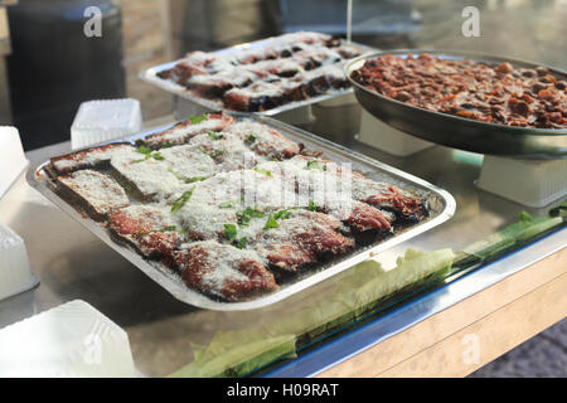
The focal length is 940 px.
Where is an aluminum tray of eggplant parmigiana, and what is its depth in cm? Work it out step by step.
Position in the image: (240, 208)
Opposite edges: (28, 178), (447, 215)
Span in the image = √((447 - 28)² + (215 - 178)²) = 421 px
Physical span ≈ 44.2 cm
Distance from the camera = focal length · physical span / span in the image = 940 · 44.2 / 421 = 98.7 cm
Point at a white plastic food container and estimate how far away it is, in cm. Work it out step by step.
Position in the image: (105, 121)
Opposite edges: (71, 132), (140, 110)
Span in the image = √((140 - 71)² + (132 - 110)²) = 72 px
Physical span ≈ 9.3 cm
Distance from the camera = focal length · physical span / span in the image = 940 · 9.3 / 72 = 121.4 cm
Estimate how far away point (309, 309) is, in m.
0.878
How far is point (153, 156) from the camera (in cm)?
108.4
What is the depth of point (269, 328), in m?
0.850
